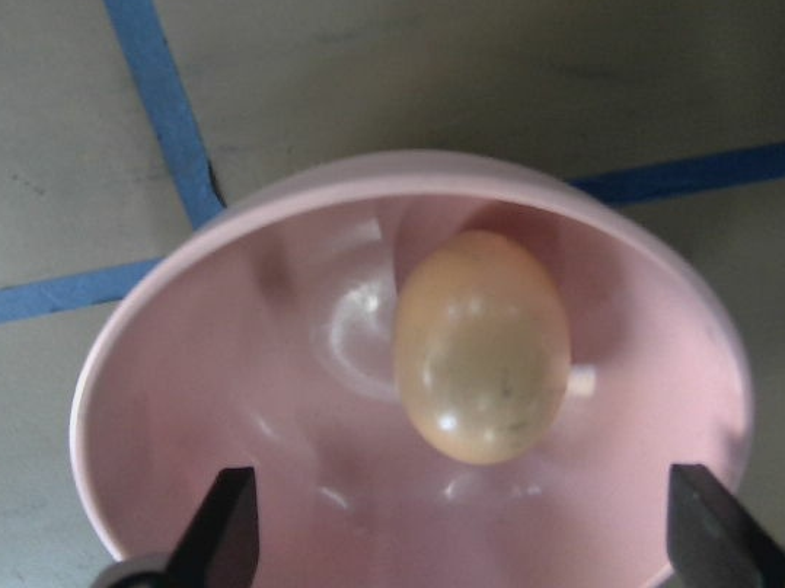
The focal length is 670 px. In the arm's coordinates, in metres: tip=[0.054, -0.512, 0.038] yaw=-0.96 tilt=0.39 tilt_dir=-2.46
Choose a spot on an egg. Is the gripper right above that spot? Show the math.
Egg: pixel (481, 334)
Where the gripper would land: (456, 472)
Error right in the image ≈ 0.006 m
Error up in the image ≈ 0.038 m
Image right, in the arm's axes = (cos(yaw), sin(yaw)) = (cos(-0.96), sin(-0.96)) = (0.574, -0.819)
Image up, in the arm's axes = (-sin(yaw), cos(yaw)) = (0.819, 0.574)
Move = error right * image right + error up * image up = 0.006 * (0.574, -0.819) + 0.038 * (0.819, 0.574) = (0.035, 0.017) m
Target = tip + move = (0.054, -0.512) + (0.035, 0.017) = (0.089, -0.495) m
Length of the move = sqrt(0.035^2 + 0.017^2) = 0.039 m
Lined up (within 0.02 m)? 0.039 >= 0.02, so no
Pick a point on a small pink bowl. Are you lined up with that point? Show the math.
Small pink bowl: pixel (245, 355)
Where the gripper would land: (456, 472)
Error right in the image ≈ -0.051 m
Error up in the image ≈ 0.023 m
Image right, in the arm's axes = (cos(yaw), sin(yaw)) = (cos(-0.96), sin(-0.96)) = (0.574, -0.819)
Image up, in the arm's axes = (-sin(yaw), cos(yaw)) = (0.819, 0.574)
Move = error right * image right + error up * image up = -0.051 * (0.574, -0.819) + 0.023 * (0.819, 0.574) = (-0.010, 0.055) m
Target = tip + move = (0.054, -0.512) + (-0.010, 0.055) = (0.044, -0.457) m
Length of the move = sqrt((-0.010)^2 + 0.055^2) = 0.056 m
Lined up (within 0.02 m)? 0.056 >= 0.02, so no
